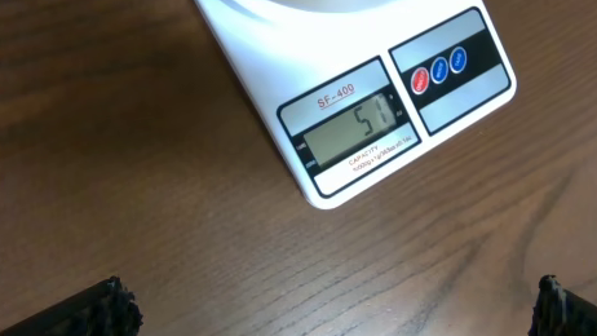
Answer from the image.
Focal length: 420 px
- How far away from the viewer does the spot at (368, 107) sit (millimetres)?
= 228
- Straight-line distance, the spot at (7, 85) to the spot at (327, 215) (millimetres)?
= 175
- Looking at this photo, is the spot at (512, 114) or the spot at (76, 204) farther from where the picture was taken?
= spot at (512, 114)
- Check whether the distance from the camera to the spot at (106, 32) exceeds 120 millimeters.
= Yes
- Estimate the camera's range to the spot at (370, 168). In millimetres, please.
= 229
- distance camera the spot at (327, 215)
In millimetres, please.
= 238
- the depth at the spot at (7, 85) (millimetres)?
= 220
